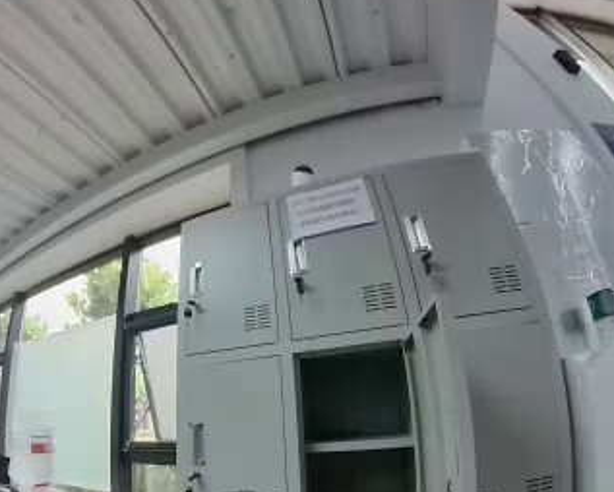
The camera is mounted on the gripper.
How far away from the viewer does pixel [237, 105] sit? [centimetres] 171.0 cm
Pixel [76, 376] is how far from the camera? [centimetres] 151.2 cm
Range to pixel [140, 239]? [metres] 1.953 m
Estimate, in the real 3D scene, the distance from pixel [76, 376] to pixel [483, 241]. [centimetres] 236.1 cm
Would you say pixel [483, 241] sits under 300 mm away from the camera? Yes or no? No
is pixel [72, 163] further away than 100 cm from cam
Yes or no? Yes
